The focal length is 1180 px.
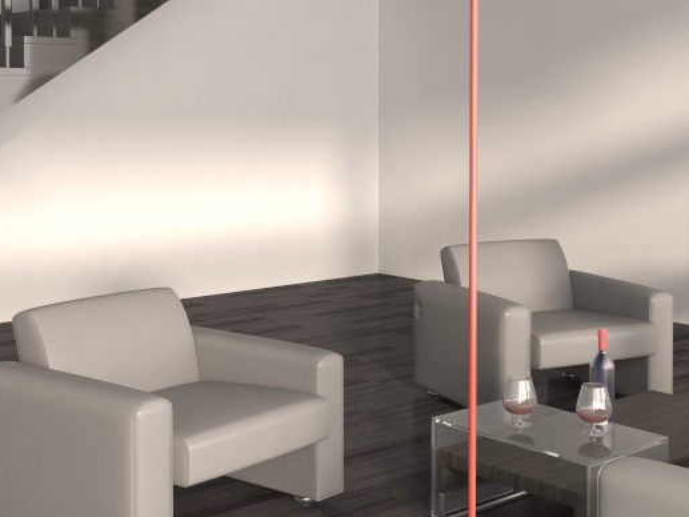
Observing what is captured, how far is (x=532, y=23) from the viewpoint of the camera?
8.18m

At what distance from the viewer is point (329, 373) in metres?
4.18

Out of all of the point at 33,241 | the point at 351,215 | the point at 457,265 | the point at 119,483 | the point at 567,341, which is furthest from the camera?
the point at 351,215

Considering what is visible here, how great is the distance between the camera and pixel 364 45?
369 inches

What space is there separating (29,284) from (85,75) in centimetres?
141

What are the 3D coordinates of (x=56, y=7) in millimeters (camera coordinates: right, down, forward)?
(-1616, -1412, 6639)

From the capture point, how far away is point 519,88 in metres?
8.34

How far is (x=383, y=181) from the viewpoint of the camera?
9.57 metres

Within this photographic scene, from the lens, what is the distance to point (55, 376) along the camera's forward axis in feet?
12.7

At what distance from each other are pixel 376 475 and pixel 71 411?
1.33 metres

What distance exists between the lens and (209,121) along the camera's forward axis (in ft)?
28.0

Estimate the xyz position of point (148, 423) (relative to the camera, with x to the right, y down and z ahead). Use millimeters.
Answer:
(-571, 477, 3568)

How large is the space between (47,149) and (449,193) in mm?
3000

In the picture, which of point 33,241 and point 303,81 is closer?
point 33,241

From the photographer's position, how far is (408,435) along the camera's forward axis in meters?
5.10

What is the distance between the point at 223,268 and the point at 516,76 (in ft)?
8.37

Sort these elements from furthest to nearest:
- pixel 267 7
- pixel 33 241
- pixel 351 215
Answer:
1. pixel 351 215
2. pixel 267 7
3. pixel 33 241

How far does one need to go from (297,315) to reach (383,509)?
12.2ft

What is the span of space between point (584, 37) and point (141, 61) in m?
3.03

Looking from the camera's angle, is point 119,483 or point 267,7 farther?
point 267,7

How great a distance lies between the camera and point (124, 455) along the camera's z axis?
141 inches

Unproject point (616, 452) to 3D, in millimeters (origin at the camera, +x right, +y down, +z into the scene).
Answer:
(831, 590, 3633)

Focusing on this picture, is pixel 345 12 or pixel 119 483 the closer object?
pixel 119 483
